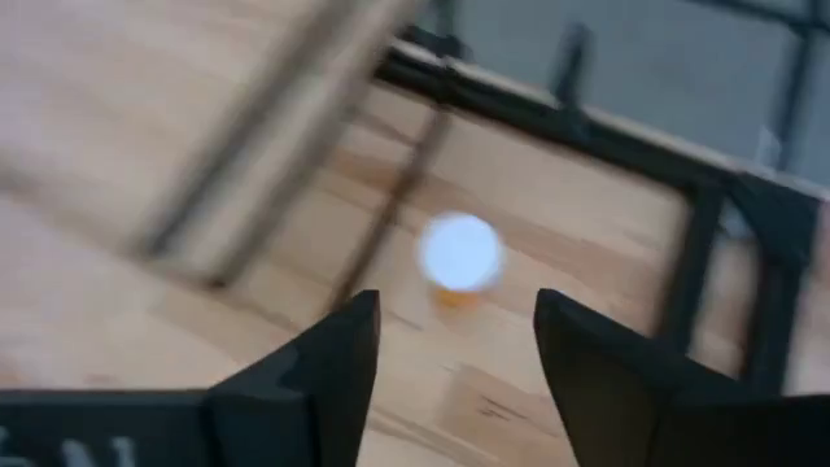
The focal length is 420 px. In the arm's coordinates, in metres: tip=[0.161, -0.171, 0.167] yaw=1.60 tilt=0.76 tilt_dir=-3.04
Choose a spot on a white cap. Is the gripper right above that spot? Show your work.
White cap: pixel (459, 239)
Going straight down, the gripper lands at: (454, 373)
Gap right in the image: about 0.004 m
Gap up in the image: about 0.067 m
Image right, in the arm's axes = (cos(yaw), sin(yaw)) = (cos(1.60), sin(1.60)) = (-0.029, 1.000)
Image up, in the arm's axes = (-sin(yaw), cos(yaw)) = (-1.000, -0.029)
Move = gap right * image right + gap up * image up = 0.004 * (-0.029, 1.000) + 0.067 * (-1.000, -0.029) = (-0.067, 0.002) m
New position = tip + move = (0.161, -0.171) + (-0.067, 0.002) = (0.094, -0.169) m
Length of the move = sqrt((-0.067)^2 + 0.002^2) = 0.067 m
Lined up (within 0.02 m)? 0.067 >= 0.02, so no
